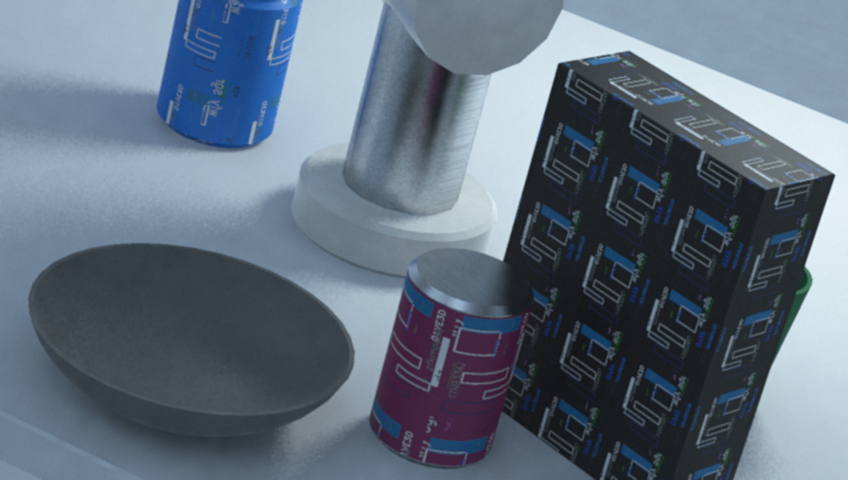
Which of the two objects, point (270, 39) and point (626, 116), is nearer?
point (626, 116)

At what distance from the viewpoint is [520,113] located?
205.5 centimetres

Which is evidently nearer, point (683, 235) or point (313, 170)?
point (683, 235)

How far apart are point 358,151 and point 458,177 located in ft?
0.223

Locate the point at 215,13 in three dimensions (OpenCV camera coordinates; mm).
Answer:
(-141, -153, 1831)

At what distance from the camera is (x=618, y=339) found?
1.567 m

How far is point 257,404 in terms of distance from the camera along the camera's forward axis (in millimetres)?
1578

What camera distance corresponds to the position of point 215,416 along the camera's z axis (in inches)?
58.35

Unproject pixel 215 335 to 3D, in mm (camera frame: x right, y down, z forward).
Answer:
(-125, 57, 1629)

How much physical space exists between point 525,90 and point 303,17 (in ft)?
0.604

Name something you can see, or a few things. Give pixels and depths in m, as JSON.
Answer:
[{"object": "bowl", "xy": [189, 338], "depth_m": 1.626}, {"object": "can", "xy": [450, 357], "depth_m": 1.532}]

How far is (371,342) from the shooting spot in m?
1.685

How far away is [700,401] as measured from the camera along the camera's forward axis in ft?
5.031

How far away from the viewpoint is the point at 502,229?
1870mm

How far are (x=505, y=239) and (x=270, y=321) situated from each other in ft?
0.900

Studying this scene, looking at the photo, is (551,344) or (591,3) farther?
(591,3)

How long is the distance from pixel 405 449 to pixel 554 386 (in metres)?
0.105

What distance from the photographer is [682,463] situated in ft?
5.098
